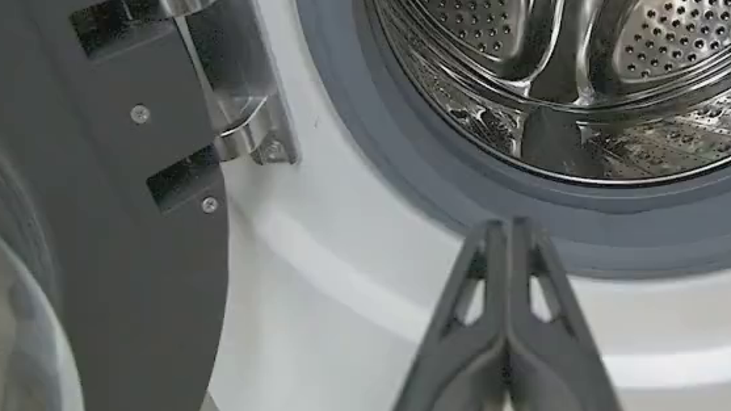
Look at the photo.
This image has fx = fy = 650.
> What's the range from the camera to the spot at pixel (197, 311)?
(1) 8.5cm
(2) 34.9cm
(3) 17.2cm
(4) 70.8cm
2
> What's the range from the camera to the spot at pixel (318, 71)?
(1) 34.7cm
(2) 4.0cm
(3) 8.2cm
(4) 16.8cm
1
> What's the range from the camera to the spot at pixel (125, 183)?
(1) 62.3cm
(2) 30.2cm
2
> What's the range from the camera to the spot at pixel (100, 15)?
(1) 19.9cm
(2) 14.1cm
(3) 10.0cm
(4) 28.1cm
4
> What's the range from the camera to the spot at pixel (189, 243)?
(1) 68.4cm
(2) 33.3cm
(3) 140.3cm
2
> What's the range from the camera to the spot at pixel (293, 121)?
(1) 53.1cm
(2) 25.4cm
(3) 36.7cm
3
